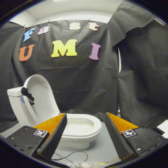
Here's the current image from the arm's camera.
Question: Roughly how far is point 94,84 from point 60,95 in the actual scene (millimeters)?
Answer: 563 millimeters

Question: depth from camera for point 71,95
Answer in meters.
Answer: 1.161 meters

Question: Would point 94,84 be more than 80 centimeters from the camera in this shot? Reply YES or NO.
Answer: YES

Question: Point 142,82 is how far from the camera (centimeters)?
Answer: 54.0 centimeters

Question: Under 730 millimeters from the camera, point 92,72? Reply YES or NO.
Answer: NO

